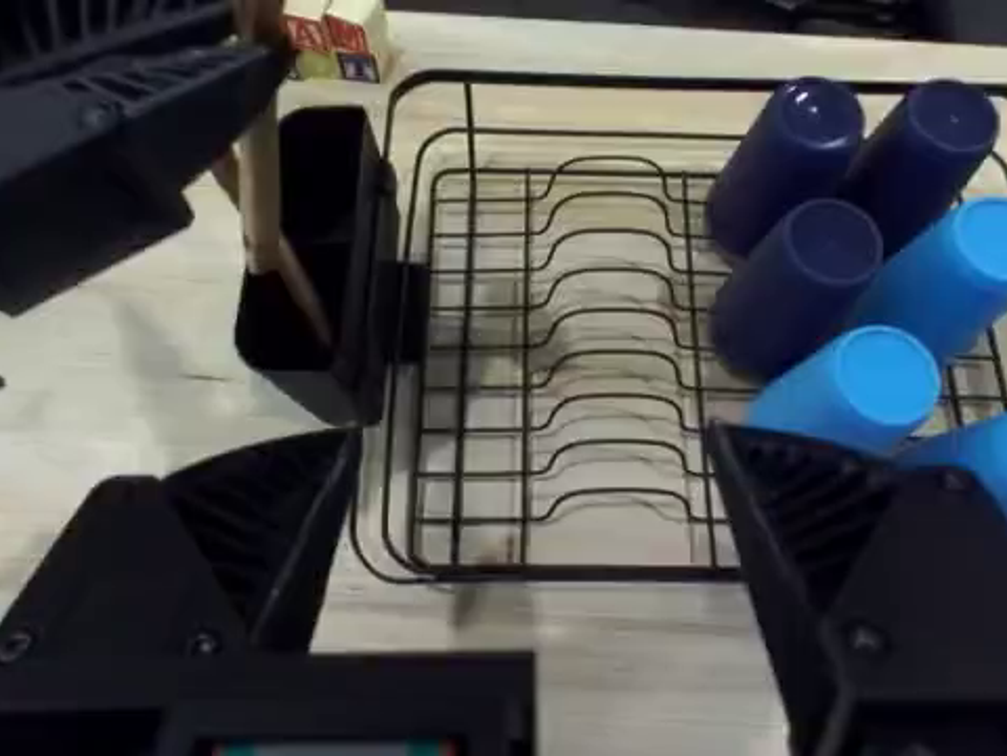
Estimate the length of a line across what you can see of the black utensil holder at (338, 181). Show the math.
True size ≈ 14.7 cm
Opposite edges: (305, 406), (370, 132)
Size in pixels = √((370 - 305)² + (406 - 132)²) = 282 px
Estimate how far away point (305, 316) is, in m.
0.403
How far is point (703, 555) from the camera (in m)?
0.453
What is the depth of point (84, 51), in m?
0.196
